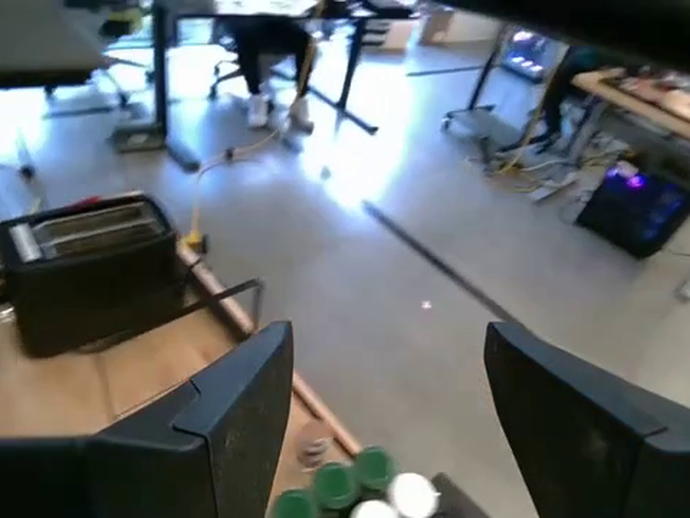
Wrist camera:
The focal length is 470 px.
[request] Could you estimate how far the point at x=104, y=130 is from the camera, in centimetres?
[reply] 262.8
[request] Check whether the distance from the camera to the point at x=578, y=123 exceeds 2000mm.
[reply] yes
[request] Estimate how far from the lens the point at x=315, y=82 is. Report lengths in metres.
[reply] 3.703
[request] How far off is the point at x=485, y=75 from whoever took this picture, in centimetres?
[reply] 371.2
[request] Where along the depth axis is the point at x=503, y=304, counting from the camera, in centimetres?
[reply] 218.0
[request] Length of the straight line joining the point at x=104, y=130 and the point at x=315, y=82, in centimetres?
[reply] 169.9
